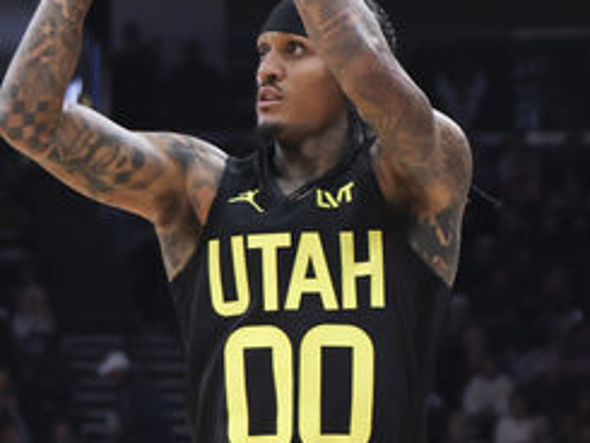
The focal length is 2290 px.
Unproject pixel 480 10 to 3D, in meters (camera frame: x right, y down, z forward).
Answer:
(2.09, -2.38, 25.96)

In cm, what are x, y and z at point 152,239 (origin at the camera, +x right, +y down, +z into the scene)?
(-128, 16, 2072)

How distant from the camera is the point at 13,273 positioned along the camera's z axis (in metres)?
19.9

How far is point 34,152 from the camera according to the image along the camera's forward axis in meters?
4.36

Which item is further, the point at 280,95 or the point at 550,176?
the point at 550,176

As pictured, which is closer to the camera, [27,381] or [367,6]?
[367,6]

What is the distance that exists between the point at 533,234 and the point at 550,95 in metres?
1.55

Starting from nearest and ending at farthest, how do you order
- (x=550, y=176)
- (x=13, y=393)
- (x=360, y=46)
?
1. (x=360, y=46)
2. (x=13, y=393)
3. (x=550, y=176)

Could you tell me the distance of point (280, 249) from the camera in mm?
4266

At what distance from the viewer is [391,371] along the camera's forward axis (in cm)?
420

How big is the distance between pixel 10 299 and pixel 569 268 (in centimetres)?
484

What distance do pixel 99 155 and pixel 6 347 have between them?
46.2 feet

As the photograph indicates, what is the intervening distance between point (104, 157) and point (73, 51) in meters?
0.24

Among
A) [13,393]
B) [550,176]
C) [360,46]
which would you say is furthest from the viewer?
[550,176]

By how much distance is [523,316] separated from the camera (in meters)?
19.3

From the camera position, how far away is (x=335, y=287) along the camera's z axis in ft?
13.9

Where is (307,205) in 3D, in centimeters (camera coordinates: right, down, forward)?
(2, -3, 431)

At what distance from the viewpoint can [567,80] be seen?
2125 cm

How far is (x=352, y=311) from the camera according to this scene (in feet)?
13.8

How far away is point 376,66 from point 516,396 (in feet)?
44.3

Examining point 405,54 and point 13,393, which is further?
point 405,54

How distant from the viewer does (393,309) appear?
424 cm

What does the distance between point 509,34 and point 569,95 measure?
783mm
